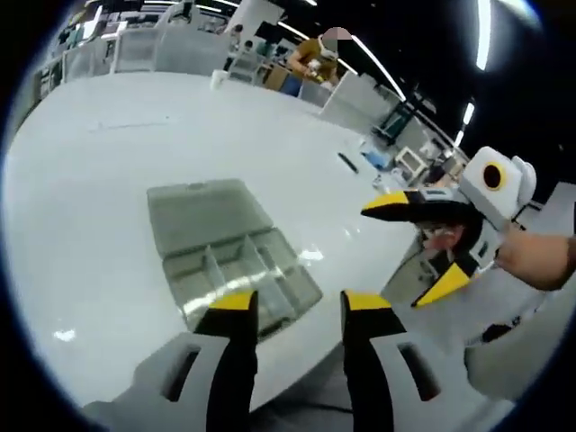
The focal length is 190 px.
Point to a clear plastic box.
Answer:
[236, 264]

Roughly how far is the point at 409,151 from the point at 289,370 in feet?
4.42

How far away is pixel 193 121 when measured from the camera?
425mm

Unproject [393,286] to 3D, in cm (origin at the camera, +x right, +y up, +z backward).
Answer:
(99.8, -77.8, -166.4)

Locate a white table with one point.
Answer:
(99,162)

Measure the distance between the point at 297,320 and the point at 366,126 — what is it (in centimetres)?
160.5

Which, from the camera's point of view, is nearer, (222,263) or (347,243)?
(222,263)

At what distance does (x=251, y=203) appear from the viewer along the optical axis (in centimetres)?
30.5

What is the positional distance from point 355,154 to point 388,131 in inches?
51.28

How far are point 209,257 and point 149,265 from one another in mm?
86

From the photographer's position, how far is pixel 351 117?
1.24 meters

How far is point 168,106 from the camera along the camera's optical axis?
41.5 centimetres

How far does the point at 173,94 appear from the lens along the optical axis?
480 millimetres

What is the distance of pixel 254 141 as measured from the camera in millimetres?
491

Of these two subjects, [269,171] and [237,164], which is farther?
[269,171]

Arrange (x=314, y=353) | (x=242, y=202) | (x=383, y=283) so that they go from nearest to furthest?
(x=314, y=353) → (x=242, y=202) → (x=383, y=283)

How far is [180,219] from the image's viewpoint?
0.22m

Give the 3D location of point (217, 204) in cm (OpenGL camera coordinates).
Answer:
(-12.1, 0.9, -27.7)

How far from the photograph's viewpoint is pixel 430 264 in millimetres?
2279
